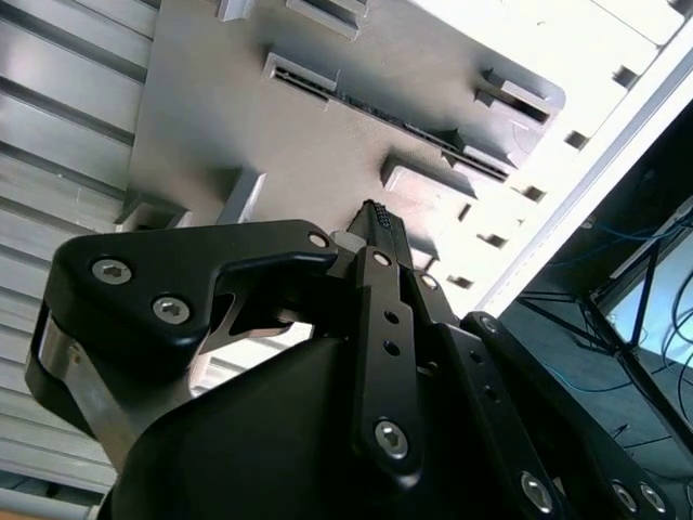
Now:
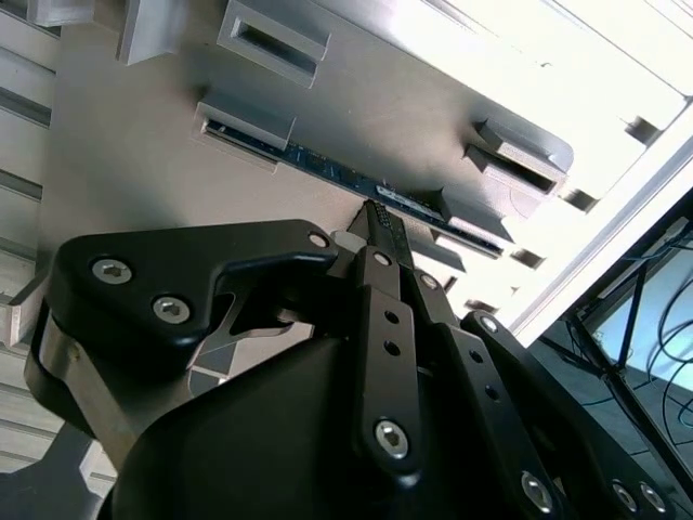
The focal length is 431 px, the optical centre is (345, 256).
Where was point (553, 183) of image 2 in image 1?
[547, 115]
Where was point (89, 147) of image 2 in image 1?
[174, 98]
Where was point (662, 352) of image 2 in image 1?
[676, 335]
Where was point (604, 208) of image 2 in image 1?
[595, 146]
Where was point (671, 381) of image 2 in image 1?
[687, 365]
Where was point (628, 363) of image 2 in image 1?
[642, 345]
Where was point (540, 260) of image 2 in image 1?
[542, 194]
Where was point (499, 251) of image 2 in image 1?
[506, 175]
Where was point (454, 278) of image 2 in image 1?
[468, 205]
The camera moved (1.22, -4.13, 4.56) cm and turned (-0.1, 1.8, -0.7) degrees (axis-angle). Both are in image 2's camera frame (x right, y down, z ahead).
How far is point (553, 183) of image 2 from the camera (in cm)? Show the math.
Match in image 1: (547, 115)
Lens distortion: small
Without the rotation = (547, 115) rotated by (0.1, -1.8, 0.7) degrees = (533, 119)
Shift in y = 119 - 183 = -64 px
Pixels from centre = 119 - 256 = -137 px
Depth = (focal length * move down - pixels from centre * move ahead) / shift = (431 * (-4.13) - (-137) * 4.56) / (-64) = (-1780.03 - (-624.72)) / (-64) = -1155.31 / (-64) = 18.1 cm
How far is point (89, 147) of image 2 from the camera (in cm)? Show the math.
Match in image 1: (174, 98)
Lens distortion: small
Without the rotation = (174, 98) rotated by (0.1, -1.8, 0.7) degrees = (160, 93)
Shift in x = 160 - 89 = 71 px
Pixels from centre = 160 - 345 = -185 px
Depth = (focal length * move right - pixels from centre * move ahead) / shift = (431 * 1.22 - (-185) * 4.56) / 71 = (525.82 - (-843.6)) / 71 = 1369.42 / 71 = 19.3 cm
